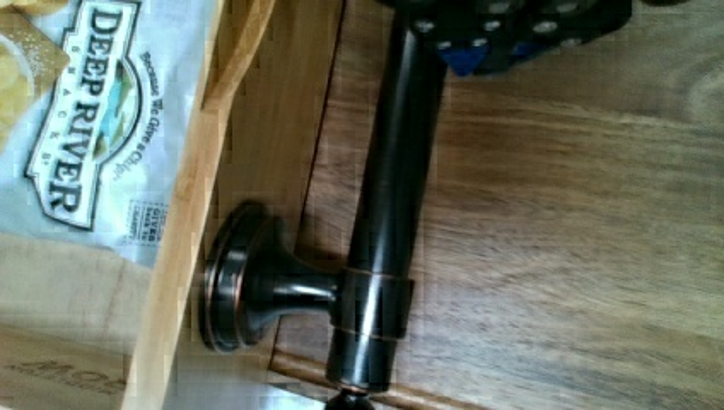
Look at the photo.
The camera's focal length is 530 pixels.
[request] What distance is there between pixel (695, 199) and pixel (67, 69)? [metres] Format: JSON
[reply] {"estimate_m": 0.267}
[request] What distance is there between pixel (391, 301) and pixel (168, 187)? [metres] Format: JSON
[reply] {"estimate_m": 0.104}
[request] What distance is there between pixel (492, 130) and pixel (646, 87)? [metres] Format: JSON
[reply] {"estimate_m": 0.067}
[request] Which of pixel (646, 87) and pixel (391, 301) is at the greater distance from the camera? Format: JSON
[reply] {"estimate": "pixel (646, 87)"}
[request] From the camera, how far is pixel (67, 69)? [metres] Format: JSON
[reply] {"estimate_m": 0.221}
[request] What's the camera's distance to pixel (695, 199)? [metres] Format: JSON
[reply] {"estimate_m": 0.219}
